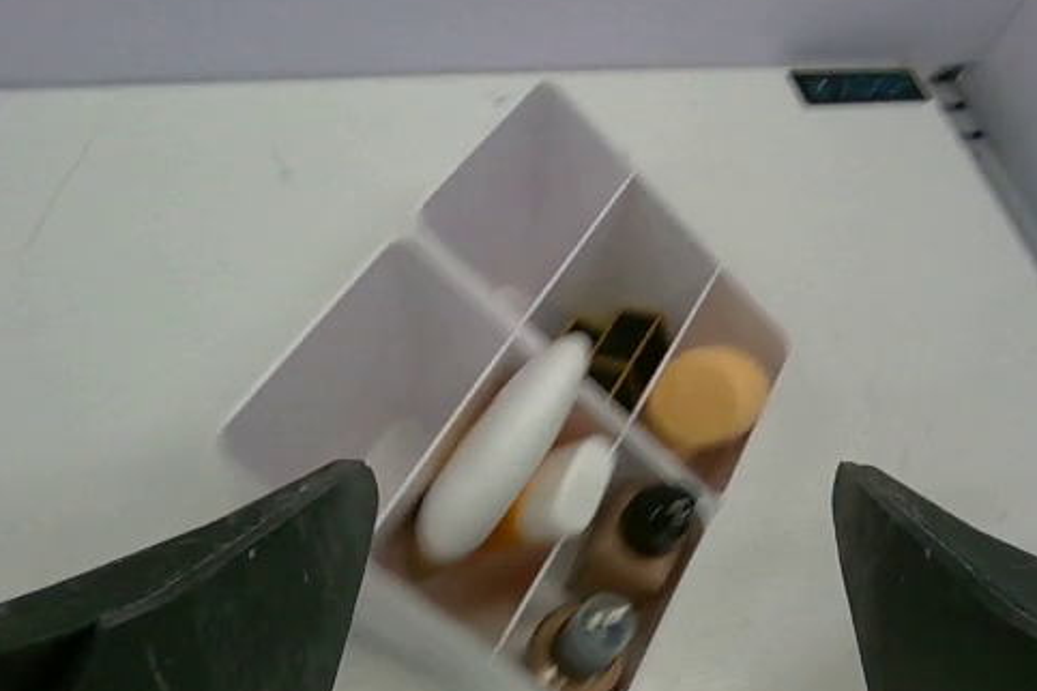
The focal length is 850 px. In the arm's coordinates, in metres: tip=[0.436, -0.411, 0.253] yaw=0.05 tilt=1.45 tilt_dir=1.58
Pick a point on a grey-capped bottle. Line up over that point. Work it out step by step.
Grey-capped bottle: at (587, 634)
Spot straight below the gripper: (489, 670)
Gap right in the image ≈ 0.029 m
Gap up in the image ≈ 0.011 m
Image right, in the arm's axes = (cos(yaw), sin(yaw)) = (cos(0.05), sin(0.05)) = (0.999, 0.050)
Image up, in the arm's axes = (-sin(yaw), cos(yaw)) = (-0.050, 0.999)
Move = gap right × image right + gap up × image up = 0.029 × (0.999, 0.050) + 0.011 × (-0.050, 0.999) = (0.028, 0.012) m
Target = tip + move = (0.436, -0.411) + (0.028, 0.012) = (0.464, -0.399) m
Length of the move = √(0.028² + 0.012²) = 0.030 m
Lined up already (within 0.02 m)? 0.030 ≥ 0.02, so no
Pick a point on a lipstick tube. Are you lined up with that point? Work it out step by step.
Lipstick tube: at (630, 342)
Spot straight below the gripper: (489, 670)
Gap right in the image ≈ 0.055 m
Gap up in the image ≈ 0.160 m
Image right, in the arm's axes = (cos(yaw), sin(yaw)) = (cos(0.05), sin(0.05)) = (0.999, 0.050)
Image up, in the arm's axes = (-sin(yaw), cos(yaw)) = (-0.050, 0.999)
Move = gap right × image right + gap up × image up = 0.055 × (0.999, 0.050) + 0.160 × (-0.050, 0.999) = (0.047, 0.163) m
Target = tip + move = (0.436, -0.411) + (0.047, 0.163) = (0.483, -0.248) m
Length of the move = √(0.047² + 0.163²) = 0.170 m
Lined up (within 0.02 m)? 0.170 ≥ 0.02, so no
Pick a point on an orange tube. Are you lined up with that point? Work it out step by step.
Orange tube: at (561, 492)
Spot straight below the gripper: (489, 670)
Gap right in the image ≈ 0.014 m
Gap up in the image ≈ 0.049 m
Image right, in the arm's axes = (cos(yaw), sin(yaw)) = (cos(0.05), sin(0.05)) = (0.999, 0.050)
Image up, in the arm's axes = (-sin(yaw), cos(yaw)) = (-0.050, 0.999)
Move = gap right × image right + gap up × image up = 0.014 × (0.999, 0.050) + 0.049 × (-0.050, 0.999) = (0.012, 0.050) m
Target = tip + move = (0.436, -0.411) + (0.012, 0.050) = (0.448, -0.361) m
Length of the move = √(0.012² + 0.050²) = 0.051 m
Lined up (within 0.02 m)? 0.051 ≥ 0.02, so no
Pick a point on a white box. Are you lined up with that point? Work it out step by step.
White box: at (522, 192)
Spot straight below the gripper: (489, 670)
Gap right in the image ≈ -0.007 m, ignoring height (the point only appears right of the landing spot because of the viewpoint)
Gap up in the image ≈ 0.185 m
Image right, in the arm's axes = (cos(yaw), sin(yaw)) = (cos(0.05), sin(0.05)) = (0.999, 0.050)
Image up, in the arm's axes = (-sin(yaw), cos(yaw)) = (-0.050, 0.999)
Move = gap right × image right + gap up × image up = -0.007 × (0.999, 0.050) + 0.185 × (-0.050, 0.999) = (-0.016, 0.184) m
Target = tip + move = (0.436, -0.411) + (-0.016, 0.184) = (0.420, -0.227) m
Length of the move = √((-0.016)² + 0.184²) = 0.185 m
Lined up (within 0.02 m)? 0.185 ≥ 0.02, so no
